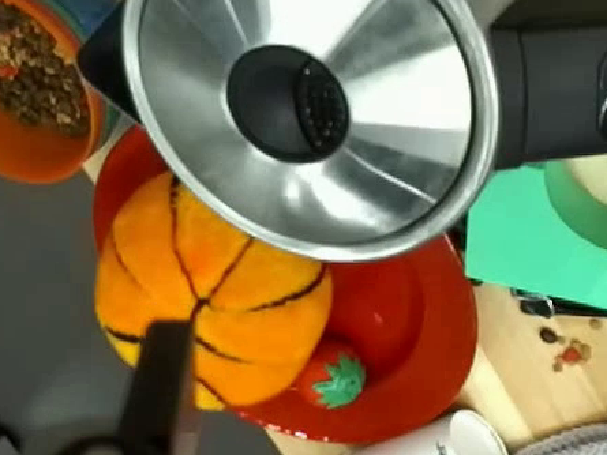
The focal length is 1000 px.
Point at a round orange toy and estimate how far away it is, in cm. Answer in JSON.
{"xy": [187, 269], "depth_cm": 53.6}
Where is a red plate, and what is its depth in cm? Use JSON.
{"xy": [405, 300], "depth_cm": 59.5}
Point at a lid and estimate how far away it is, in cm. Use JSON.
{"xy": [308, 64], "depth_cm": 27.2}
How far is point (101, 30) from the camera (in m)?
0.313
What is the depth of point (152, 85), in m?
0.303
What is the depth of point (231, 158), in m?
0.305
